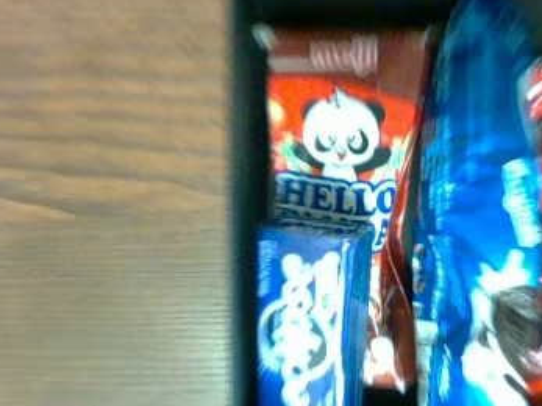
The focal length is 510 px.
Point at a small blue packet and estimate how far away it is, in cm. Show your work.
Position in the image: (313, 278)
Edges: (258, 325), (364, 332)
Size in the image = sqrt((364 - 258)^2 + (332 - 325)^2) = 106 px
Actual size ≈ 3.9 cm
Distance from the camera = focal length * actual size / size in the image = 510 * 3.9 / 106 = 18.8 cm
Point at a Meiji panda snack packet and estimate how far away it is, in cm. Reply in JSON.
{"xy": [347, 75], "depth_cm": 17.9}
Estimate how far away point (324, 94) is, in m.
0.182
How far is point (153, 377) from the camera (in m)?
0.269
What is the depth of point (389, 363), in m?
0.207
